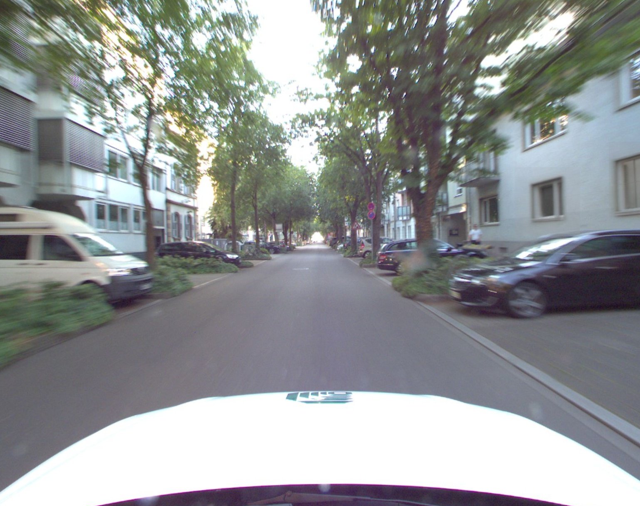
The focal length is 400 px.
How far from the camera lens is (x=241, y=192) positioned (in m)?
34.9

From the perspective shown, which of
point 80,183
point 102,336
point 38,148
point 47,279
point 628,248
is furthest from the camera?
point 80,183

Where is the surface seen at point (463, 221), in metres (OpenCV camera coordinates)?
(10.47, -2.29, 29.71)

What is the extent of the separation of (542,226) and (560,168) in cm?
245

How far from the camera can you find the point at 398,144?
40.1 feet

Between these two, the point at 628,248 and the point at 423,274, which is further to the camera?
the point at 423,274

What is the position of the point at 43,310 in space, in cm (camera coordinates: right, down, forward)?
(-461, 93, 670)

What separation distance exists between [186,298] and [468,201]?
18.5 meters

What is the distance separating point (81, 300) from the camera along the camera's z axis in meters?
7.76

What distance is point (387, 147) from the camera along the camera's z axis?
12730mm

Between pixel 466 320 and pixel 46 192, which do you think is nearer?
pixel 466 320

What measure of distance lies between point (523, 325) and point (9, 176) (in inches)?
585

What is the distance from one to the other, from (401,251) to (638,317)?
9974 millimetres

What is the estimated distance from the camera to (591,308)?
25.4 ft

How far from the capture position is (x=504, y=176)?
63.7 ft

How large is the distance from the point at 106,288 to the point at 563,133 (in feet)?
51.1

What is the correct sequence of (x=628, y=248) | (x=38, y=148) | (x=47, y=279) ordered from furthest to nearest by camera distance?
(x=38, y=148) → (x=47, y=279) → (x=628, y=248)

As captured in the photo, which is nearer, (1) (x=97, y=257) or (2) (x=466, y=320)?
(2) (x=466, y=320)

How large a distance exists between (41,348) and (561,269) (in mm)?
8629

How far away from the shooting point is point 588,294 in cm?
718

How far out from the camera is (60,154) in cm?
1523

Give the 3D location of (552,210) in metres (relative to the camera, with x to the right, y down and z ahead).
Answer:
(9.11, -1.67, 15.96)

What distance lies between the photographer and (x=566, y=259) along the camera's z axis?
708 centimetres
